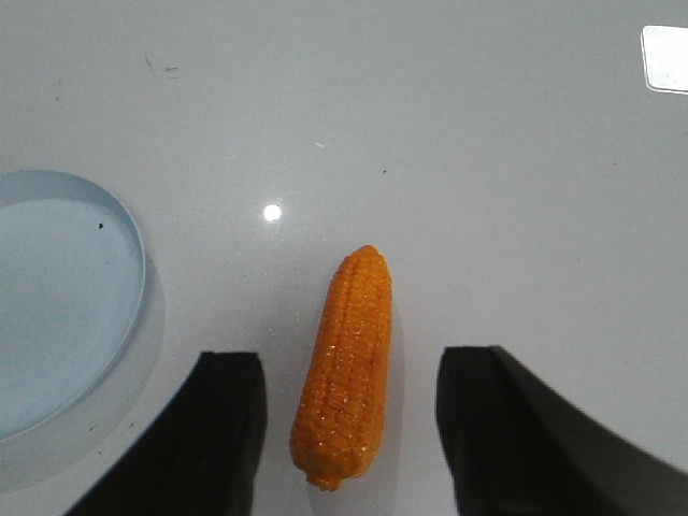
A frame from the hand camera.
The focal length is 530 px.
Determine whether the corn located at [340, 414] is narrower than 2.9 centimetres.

no

